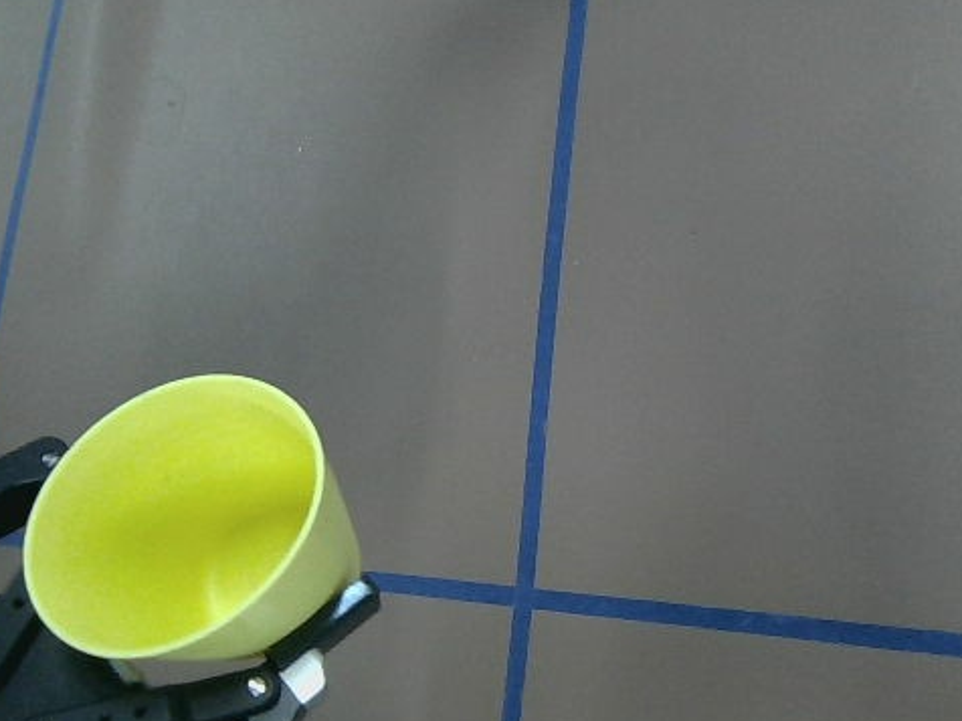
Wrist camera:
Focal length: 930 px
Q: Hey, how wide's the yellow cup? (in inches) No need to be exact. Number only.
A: 3
